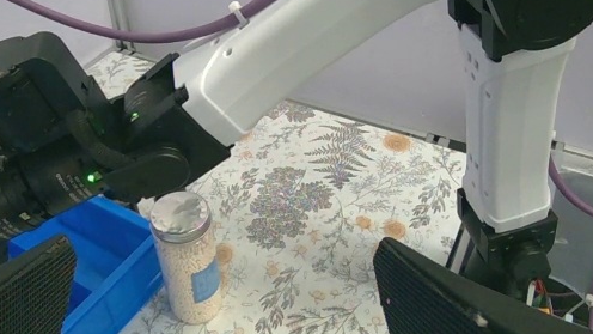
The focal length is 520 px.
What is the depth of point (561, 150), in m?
0.743
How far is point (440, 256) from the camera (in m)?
0.615
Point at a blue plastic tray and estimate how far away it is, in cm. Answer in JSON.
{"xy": [116, 281], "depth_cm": 51.6}
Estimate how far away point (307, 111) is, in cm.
84.5
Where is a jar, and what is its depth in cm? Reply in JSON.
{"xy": [179, 214], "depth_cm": 48.4}
